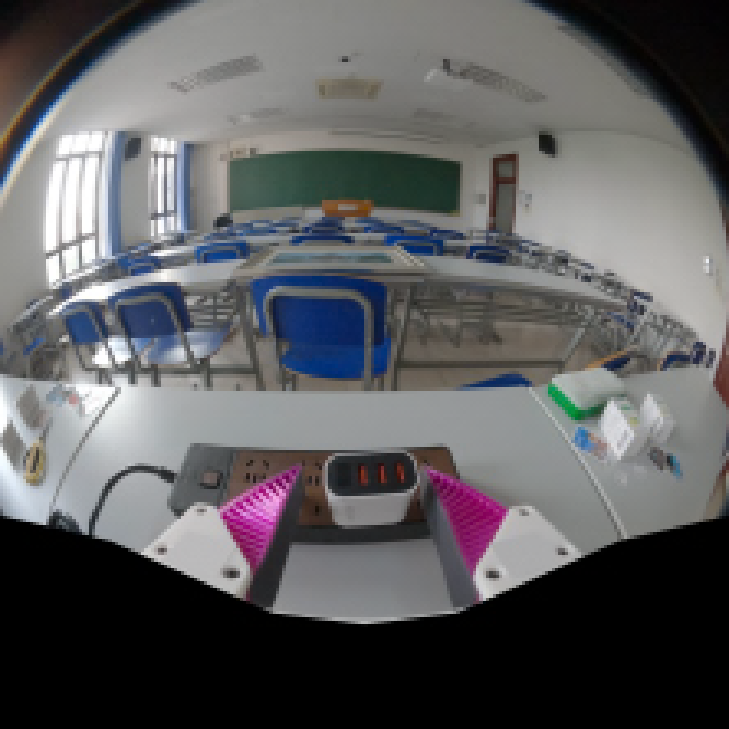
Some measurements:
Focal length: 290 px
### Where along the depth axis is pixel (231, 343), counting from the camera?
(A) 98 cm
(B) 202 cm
B

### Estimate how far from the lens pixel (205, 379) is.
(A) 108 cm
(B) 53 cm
A

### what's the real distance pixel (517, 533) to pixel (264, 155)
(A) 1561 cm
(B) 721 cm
B

